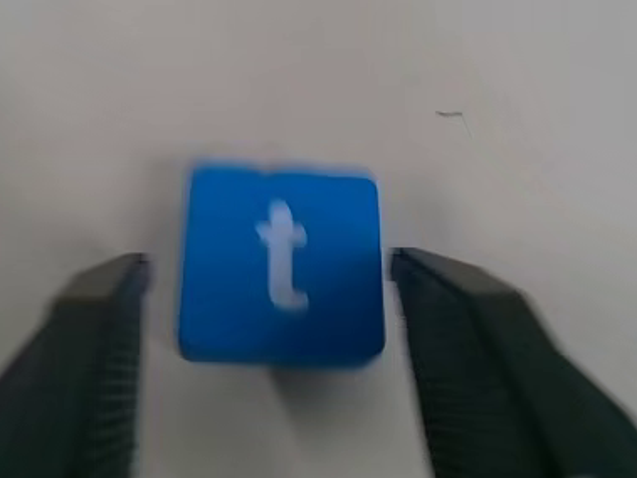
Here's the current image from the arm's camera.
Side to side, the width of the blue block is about three centimetres.
